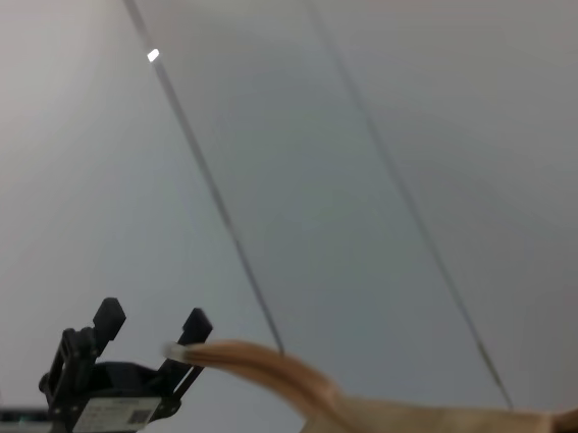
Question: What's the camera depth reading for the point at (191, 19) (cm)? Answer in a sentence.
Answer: It's about 108 centimeters away.

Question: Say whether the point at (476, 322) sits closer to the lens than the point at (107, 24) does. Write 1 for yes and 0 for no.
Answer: 1

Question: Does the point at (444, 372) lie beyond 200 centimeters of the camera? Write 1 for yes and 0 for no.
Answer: 0

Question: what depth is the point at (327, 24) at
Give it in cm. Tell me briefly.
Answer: Maybe 91 centimeters.

